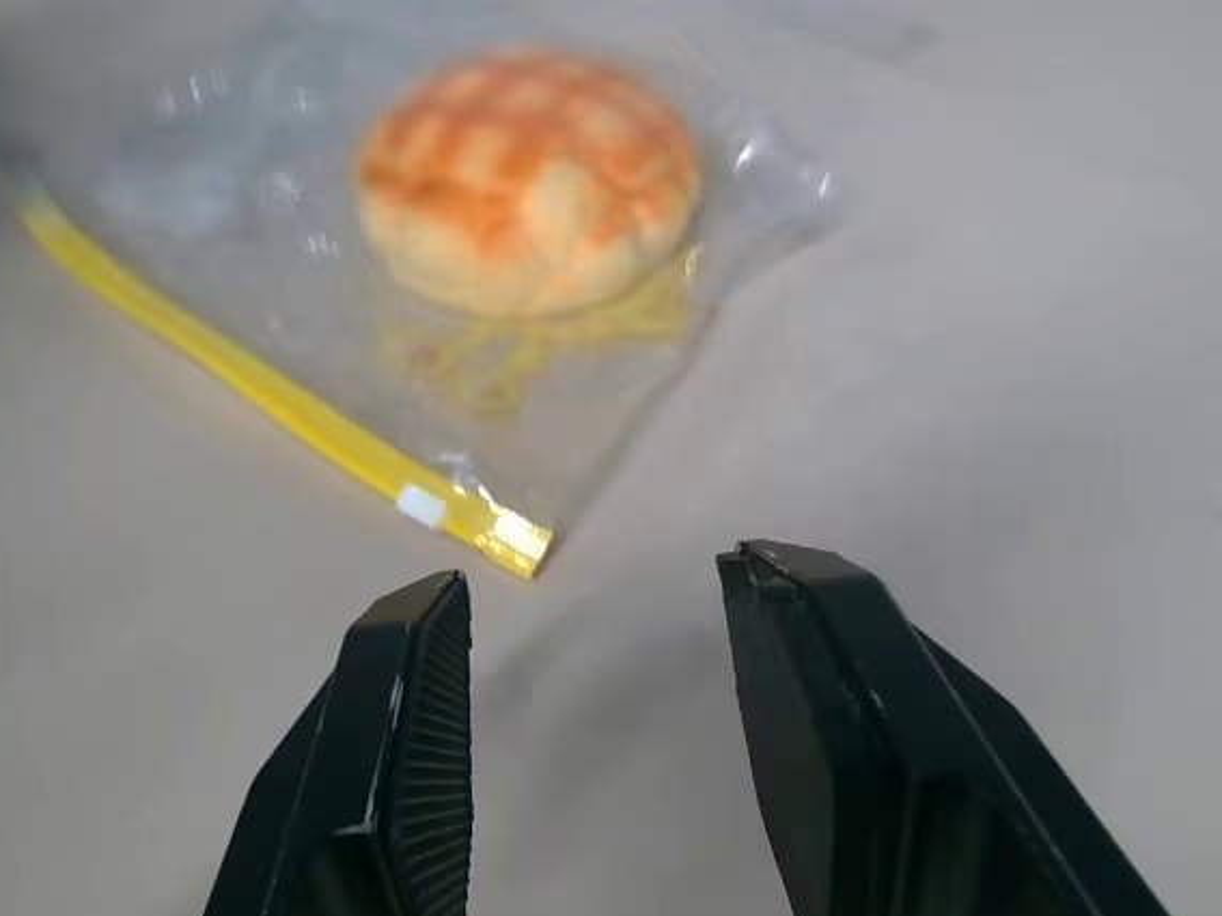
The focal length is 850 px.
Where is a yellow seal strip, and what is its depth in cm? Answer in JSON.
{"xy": [501, 533], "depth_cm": 18.3}
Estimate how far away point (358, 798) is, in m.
0.061
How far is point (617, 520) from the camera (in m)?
0.184
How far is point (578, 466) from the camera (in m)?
0.193
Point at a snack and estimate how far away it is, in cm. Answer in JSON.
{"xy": [529, 182], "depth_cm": 22.4}
